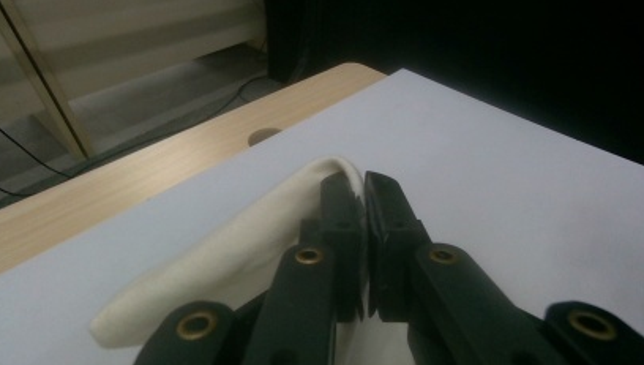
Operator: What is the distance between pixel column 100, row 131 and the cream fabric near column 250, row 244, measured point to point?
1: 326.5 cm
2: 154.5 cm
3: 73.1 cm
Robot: 2
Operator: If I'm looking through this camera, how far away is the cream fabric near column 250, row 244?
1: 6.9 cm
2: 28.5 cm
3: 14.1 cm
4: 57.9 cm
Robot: 3
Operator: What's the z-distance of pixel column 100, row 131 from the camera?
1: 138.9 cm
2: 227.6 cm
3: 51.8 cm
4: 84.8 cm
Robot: 1
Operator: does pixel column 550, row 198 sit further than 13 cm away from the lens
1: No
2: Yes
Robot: 2
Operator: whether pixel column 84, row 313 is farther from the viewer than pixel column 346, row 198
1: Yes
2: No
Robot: 1
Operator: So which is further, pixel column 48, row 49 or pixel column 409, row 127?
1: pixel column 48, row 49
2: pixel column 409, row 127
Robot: 1
